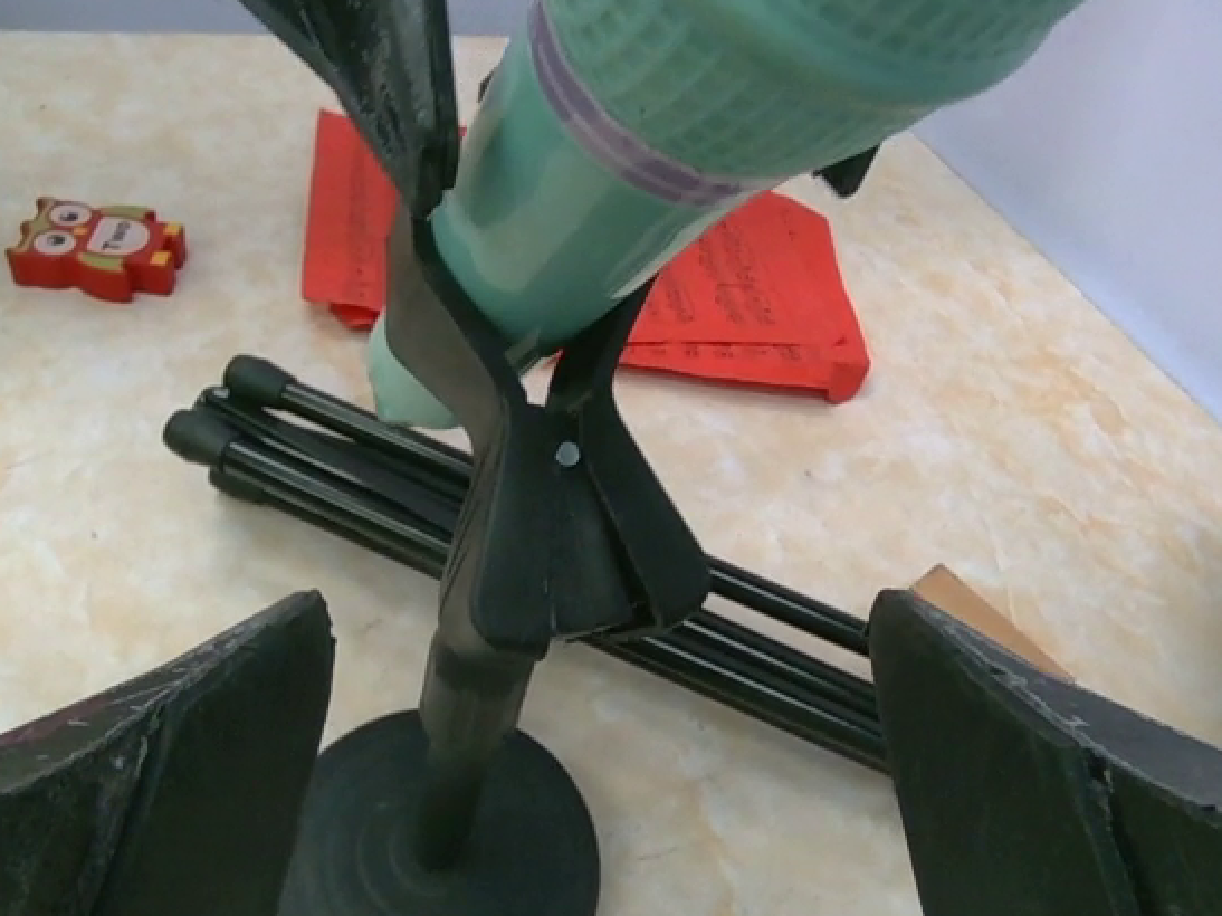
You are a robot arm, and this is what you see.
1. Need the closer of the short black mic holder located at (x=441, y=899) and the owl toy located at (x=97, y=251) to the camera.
short black mic holder
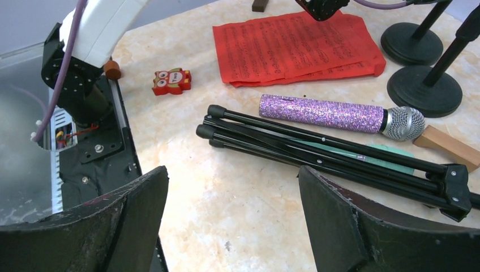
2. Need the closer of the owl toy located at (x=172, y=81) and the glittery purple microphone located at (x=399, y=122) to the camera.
glittery purple microphone
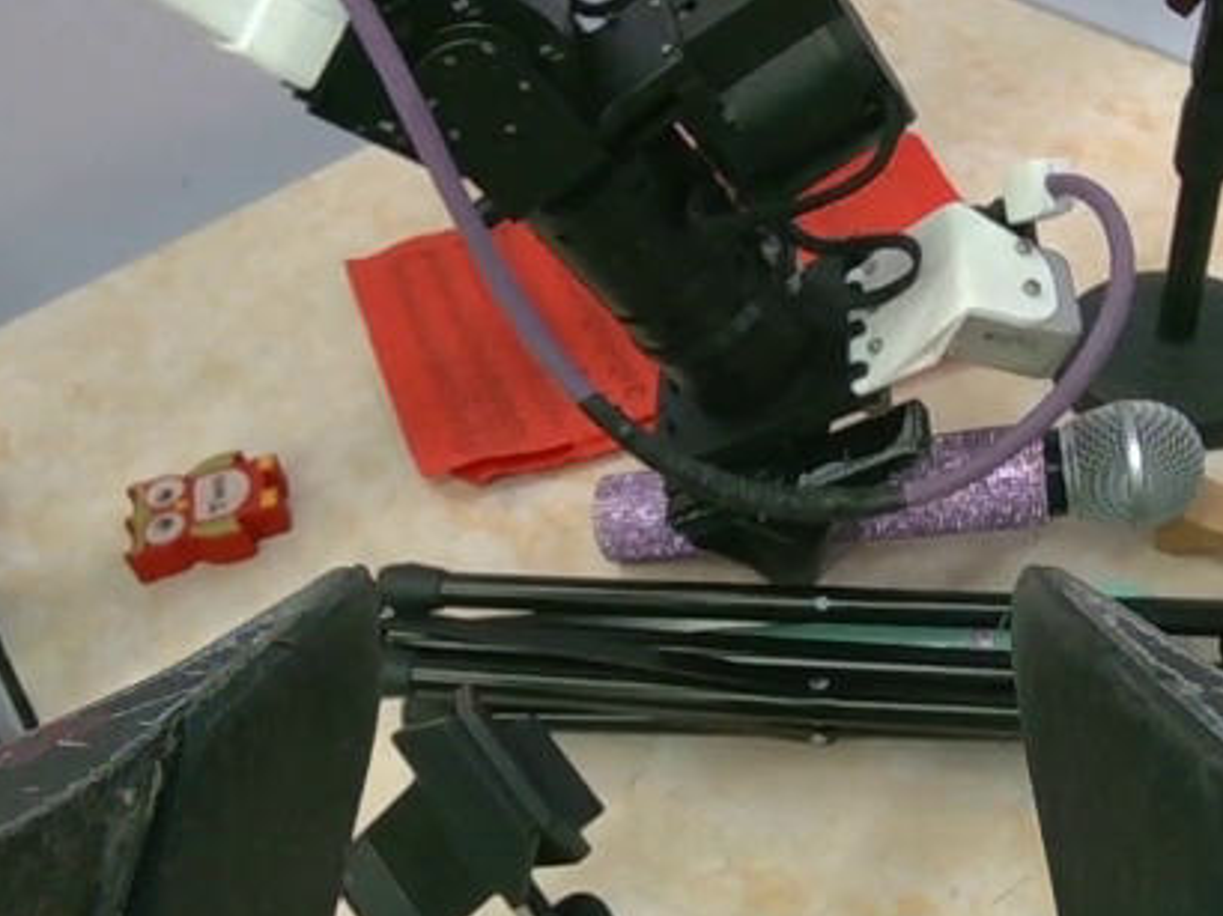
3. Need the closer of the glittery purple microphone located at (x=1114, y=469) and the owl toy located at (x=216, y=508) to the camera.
glittery purple microphone
